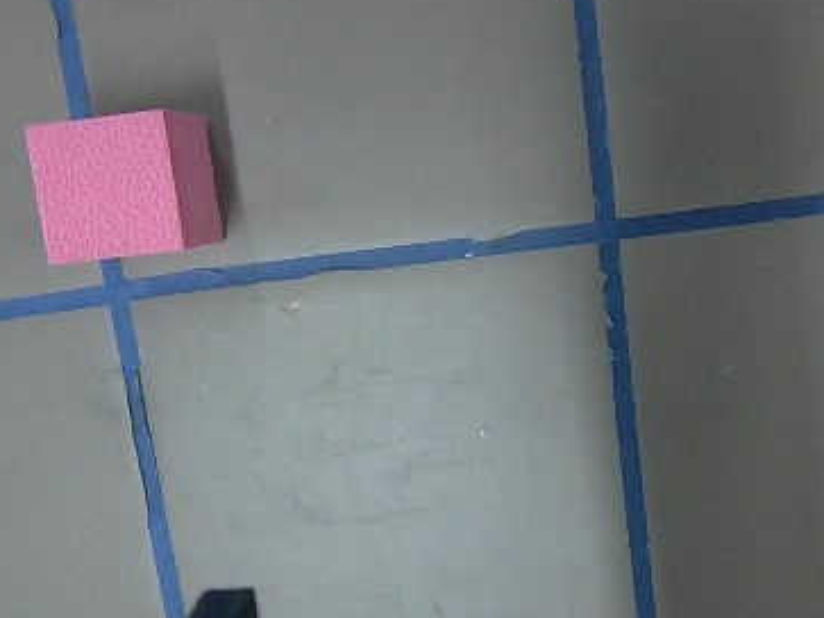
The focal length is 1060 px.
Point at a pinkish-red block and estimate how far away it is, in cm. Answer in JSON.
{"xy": [123, 182], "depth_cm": 44.6}
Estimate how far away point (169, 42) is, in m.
0.49
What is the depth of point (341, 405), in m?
0.52
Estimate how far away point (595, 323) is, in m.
0.51
